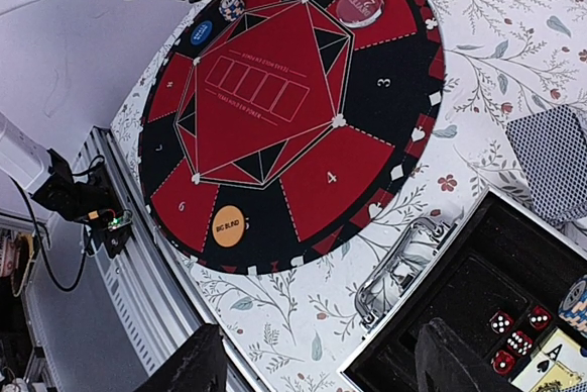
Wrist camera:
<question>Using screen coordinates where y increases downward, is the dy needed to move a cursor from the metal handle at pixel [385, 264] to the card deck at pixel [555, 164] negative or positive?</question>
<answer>Negative</answer>
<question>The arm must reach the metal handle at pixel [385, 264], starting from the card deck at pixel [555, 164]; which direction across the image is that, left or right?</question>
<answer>Left</answer>
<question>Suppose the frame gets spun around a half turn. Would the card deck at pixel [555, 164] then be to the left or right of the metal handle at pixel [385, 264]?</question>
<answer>Left</answer>
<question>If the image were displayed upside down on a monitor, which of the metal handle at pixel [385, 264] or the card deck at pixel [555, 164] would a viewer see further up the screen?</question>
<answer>The metal handle</answer>
